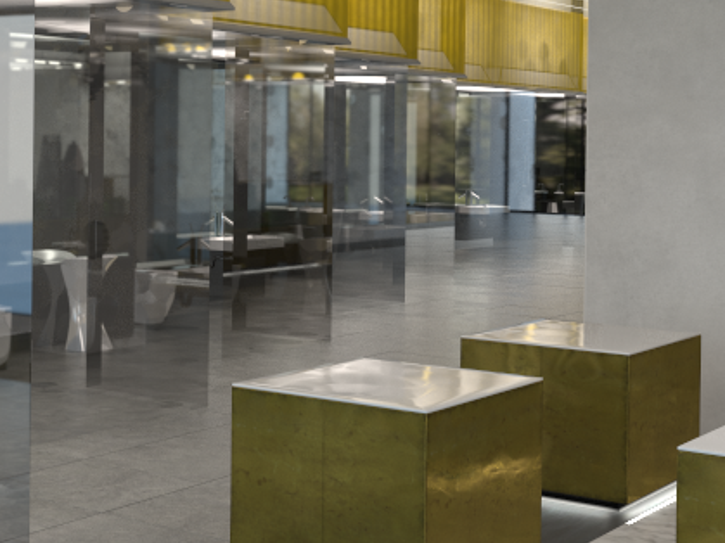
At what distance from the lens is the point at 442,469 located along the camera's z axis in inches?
330

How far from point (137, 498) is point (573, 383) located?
10.6ft

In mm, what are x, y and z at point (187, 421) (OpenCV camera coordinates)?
(-1638, 1374, 13670)

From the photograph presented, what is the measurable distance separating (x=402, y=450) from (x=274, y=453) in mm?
842

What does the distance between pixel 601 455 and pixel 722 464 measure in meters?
3.53

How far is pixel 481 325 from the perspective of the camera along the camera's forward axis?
21.6m

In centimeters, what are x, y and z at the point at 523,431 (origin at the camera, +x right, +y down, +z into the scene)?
(93, 95, 929)

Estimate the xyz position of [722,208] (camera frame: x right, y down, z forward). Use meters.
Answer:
(3.07, -0.58, 13.51)

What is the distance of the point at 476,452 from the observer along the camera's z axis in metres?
8.75

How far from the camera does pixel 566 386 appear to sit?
1102 cm

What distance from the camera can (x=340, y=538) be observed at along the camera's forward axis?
8.52 metres

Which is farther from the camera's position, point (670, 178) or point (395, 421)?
point (670, 178)

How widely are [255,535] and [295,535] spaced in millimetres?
278

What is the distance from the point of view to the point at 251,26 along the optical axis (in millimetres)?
17259

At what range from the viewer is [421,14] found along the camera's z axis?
27493 mm

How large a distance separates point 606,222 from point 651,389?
314cm

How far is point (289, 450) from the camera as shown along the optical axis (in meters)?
8.66

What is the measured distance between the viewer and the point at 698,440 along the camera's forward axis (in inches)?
303

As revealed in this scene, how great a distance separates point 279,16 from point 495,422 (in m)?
9.81
